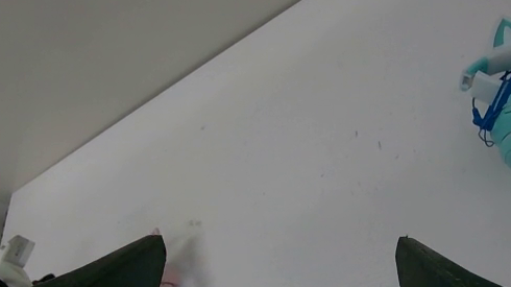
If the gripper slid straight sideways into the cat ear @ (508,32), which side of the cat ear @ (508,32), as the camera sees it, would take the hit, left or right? left
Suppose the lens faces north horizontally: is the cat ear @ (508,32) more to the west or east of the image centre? east
